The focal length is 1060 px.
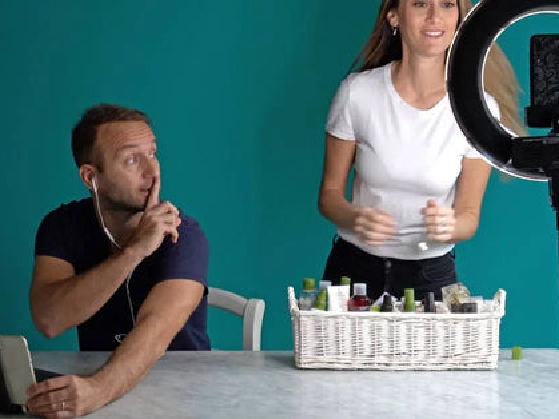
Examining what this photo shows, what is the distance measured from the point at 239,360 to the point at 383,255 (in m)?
0.64

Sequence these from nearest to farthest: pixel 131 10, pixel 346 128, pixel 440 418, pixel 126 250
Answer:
pixel 440 418
pixel 126 250
pixel 346 128
pixel 131 10

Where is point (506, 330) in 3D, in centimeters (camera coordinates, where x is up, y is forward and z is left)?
(-39, 343, -73)

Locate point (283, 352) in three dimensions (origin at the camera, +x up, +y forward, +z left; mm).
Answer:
(-302, 2243, -8)

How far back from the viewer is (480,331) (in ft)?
6.74

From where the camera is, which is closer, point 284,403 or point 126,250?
point 284,403

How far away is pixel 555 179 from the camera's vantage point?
1.31m

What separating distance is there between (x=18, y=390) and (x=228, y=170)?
65.1 inches

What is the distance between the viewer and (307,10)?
3.34 meters

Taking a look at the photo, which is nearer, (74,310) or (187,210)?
(74,310)

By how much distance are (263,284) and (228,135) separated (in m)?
0.49

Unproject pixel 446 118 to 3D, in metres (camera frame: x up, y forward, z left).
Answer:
(0.23, 2.65, -0.41)

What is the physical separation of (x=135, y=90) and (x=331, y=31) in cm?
64

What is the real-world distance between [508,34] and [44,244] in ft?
5.45

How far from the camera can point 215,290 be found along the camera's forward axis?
8.84 ft

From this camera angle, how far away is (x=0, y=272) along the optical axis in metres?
3.40

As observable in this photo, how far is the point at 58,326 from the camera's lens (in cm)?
233

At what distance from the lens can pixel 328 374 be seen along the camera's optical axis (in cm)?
205

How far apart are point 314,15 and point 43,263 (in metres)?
1.35

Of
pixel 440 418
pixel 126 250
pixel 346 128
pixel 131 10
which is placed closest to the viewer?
pixel 440 418

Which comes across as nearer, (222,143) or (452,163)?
(452,163)

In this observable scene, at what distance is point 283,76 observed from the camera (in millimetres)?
3353

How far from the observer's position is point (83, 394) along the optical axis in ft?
5.94
